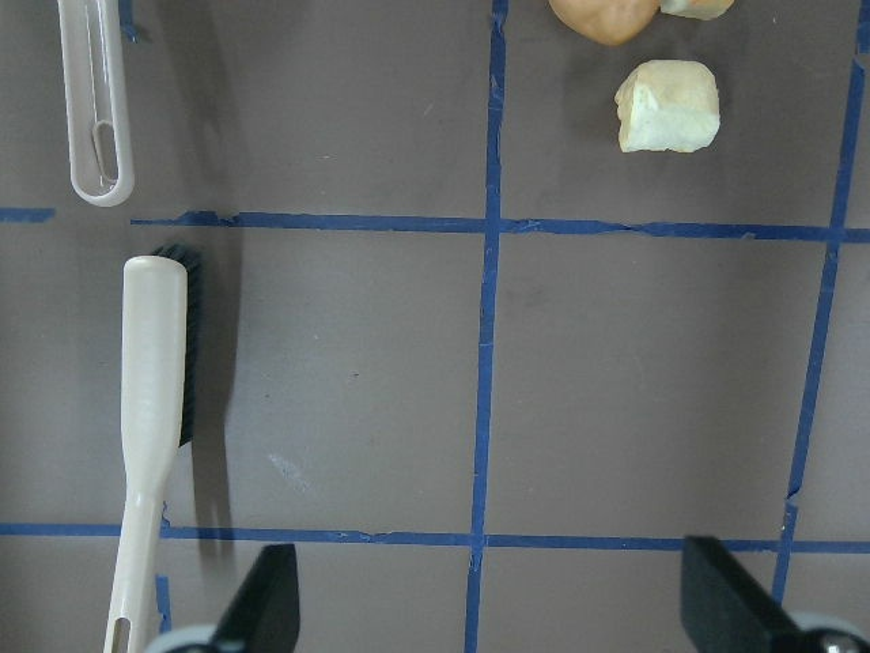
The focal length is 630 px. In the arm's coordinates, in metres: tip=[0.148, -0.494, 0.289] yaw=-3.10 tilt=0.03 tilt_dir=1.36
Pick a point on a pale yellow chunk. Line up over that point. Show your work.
Pale yellow chunk: pixel (669, 98)
Going straight down, the gripper lands at: (458, 347)
Error right in the picture: about 0.128 m
Error up in the picture: about 0.157 m
Picture right, in the arm's axes = (cos(yaw), sin(yaw)) = (cos(-3.10), sin(-3.10)) = (-0.999, -0.042)
Picture up, in the arm's axes = (-sin(yaw), cos(yaw)) = (0.042, -0.999)
Move = error right * picture right + error up * picture up = 0.128 * (-0.999, -0.042) + 0.157 * (0.042, -0.999) = (-0.121, -0.162) m
Goal = tip + move = (0.148, -0.494) + (-0.121, -0.162) = (0.027, -0.656) m
Length of the move = sqrt((-0.121)^2 + (-0.162)^2) = 0.202 m
Lined up already (within 0.02 m)? 0.202 >= 0.02, so no
